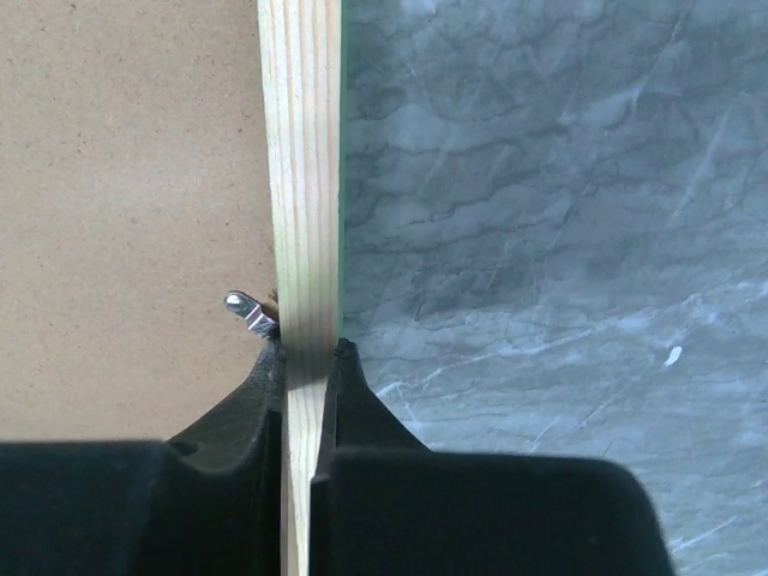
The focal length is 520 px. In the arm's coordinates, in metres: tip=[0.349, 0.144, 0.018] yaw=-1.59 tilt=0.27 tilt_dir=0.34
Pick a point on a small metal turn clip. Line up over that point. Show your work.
Small metal turn clip: at (249, 307)
Going straight down, the gripper lands at: (319, 325)
Gap right in the image ≈ -0.020 m
Gap up in the image ≈ 0.007 m
Image right, in the arm's axes = (cos(yaw), sin(yaw)) = (cos(-1.59), sin(-1.59)) = (-0.019, -1.000)
Image up, in the arm's axes = (-sin(yaw), cos(yaw)) = (1.000, -0.019)
Move = gap right × image right + gap up × image up = -0.020 × (-0.019, -1.000) + 0.007 × (1.000, -0.019) = (0.007, 0.020) m
Target = tip + move = (0.349, 0.144) + (0.007, 0.020) = (0.356, 0.164) m
Distance to move = √(0.007² + 0.020²) = 0.021 m
Lined up already (within 0.02 m)? 0.021 ≥ 0.02, so no
